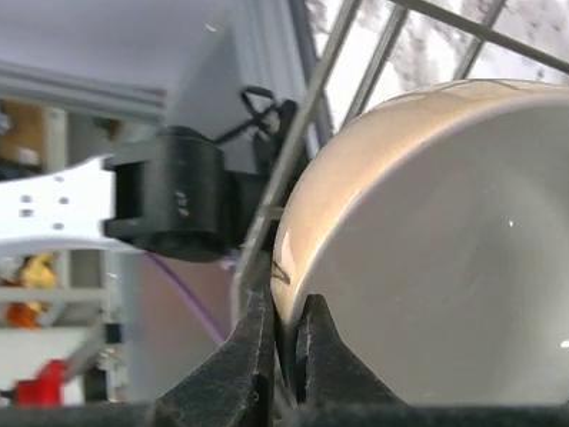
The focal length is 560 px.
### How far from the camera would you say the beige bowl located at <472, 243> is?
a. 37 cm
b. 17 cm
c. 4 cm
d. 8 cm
b

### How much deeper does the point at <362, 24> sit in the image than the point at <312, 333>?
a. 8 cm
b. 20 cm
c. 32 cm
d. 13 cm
c

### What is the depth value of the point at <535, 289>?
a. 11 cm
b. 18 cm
b

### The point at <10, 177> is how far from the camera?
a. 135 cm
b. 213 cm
b

